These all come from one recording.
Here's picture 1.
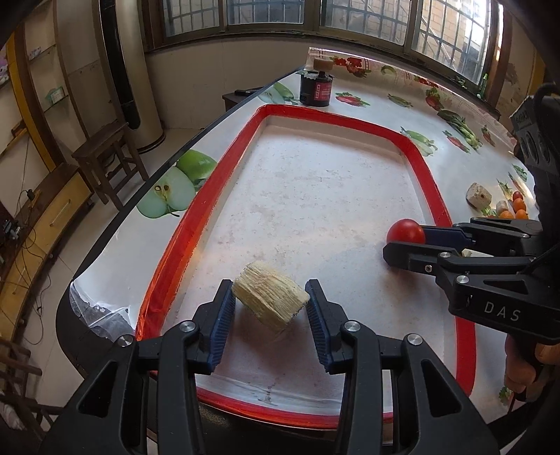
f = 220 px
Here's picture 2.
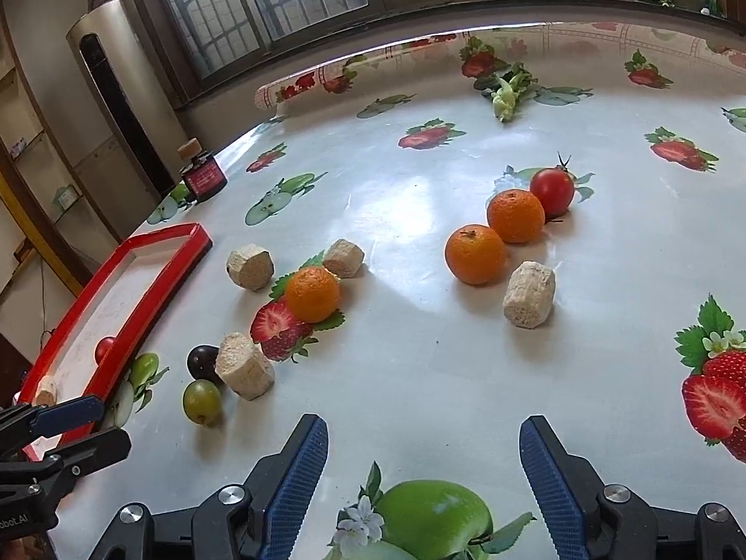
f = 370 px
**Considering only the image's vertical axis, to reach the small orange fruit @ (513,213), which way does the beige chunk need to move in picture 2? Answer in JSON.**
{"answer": "up"}

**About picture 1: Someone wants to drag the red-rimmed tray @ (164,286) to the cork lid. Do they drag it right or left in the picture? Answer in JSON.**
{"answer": "right"}

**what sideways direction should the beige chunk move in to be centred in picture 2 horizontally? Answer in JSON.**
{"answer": "left"}

